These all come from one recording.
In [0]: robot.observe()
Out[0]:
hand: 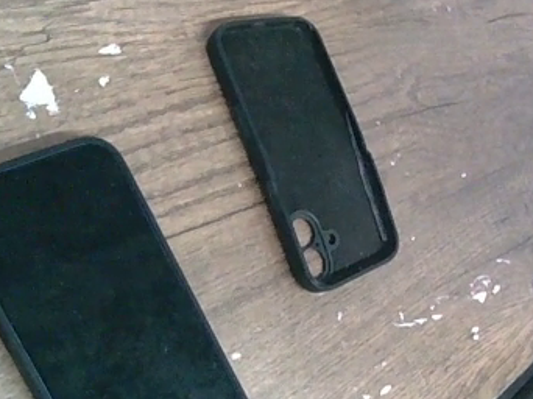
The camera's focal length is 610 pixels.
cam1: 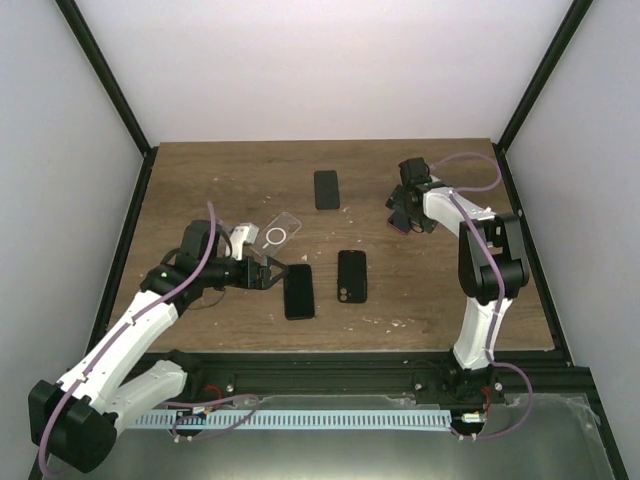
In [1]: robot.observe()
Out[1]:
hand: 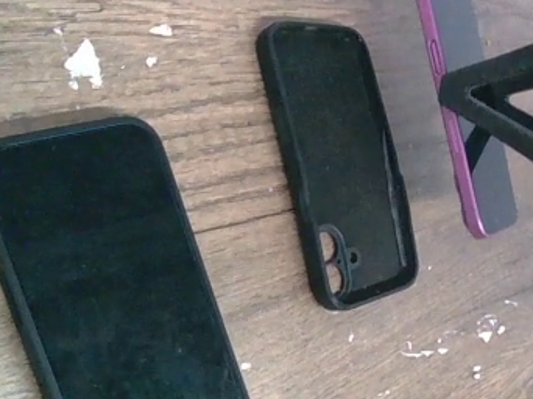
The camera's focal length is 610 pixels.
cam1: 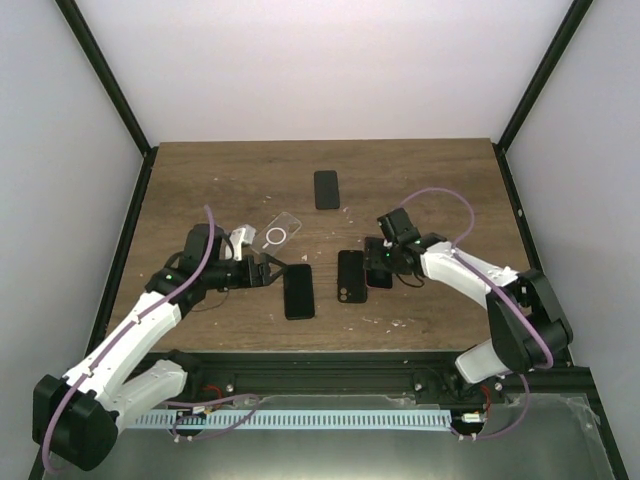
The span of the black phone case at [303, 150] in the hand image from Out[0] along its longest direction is 6 inches.
